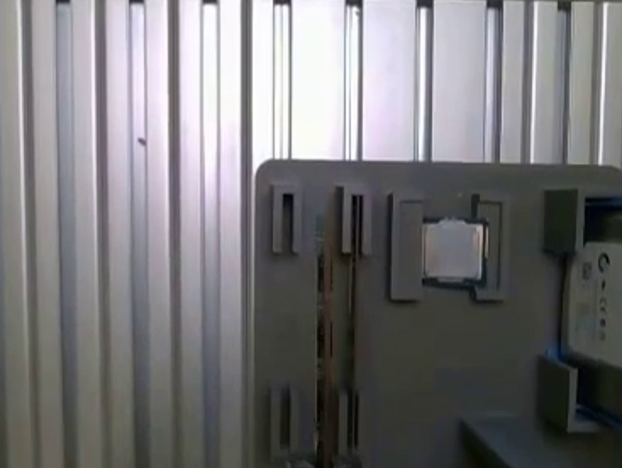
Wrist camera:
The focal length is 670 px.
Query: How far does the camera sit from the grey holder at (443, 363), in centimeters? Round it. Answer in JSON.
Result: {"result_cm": 37}
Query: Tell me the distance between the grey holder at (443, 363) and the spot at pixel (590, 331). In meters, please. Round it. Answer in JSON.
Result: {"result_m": 0.08}
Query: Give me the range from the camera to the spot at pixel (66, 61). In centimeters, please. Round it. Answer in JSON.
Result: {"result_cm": 36}
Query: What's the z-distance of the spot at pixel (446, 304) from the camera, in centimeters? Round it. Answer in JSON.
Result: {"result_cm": 37}
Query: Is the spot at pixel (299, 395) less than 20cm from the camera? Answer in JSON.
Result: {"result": false}
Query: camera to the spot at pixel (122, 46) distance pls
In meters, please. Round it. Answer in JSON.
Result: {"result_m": 0.36}
